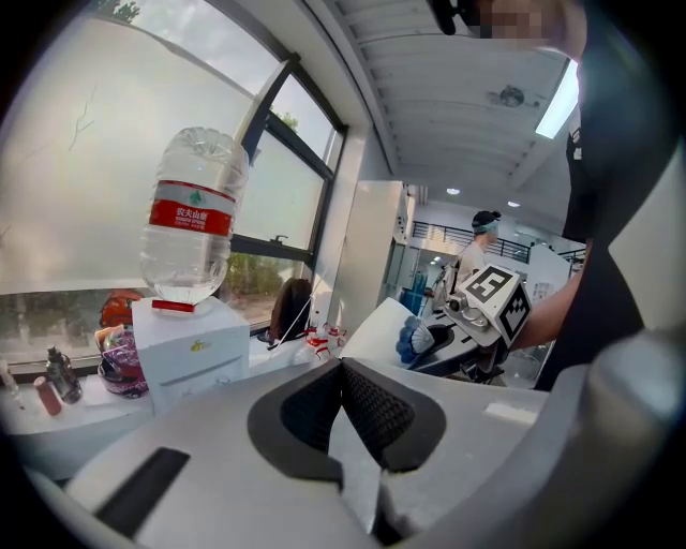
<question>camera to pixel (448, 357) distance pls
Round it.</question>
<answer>16 centimeters</answer>
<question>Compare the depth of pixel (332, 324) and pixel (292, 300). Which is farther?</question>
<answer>pixel (332, 324)</answer>
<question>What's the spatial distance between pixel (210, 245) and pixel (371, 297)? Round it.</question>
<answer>120 centimeters</answer>
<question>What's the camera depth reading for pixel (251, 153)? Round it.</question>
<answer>75 centimeters</answer>
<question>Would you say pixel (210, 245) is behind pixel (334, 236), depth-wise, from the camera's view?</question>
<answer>no</answer>
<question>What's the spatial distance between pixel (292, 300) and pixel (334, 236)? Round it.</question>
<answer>72 centimeters</answer>
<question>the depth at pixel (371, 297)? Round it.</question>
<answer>135 centimeters</answer>
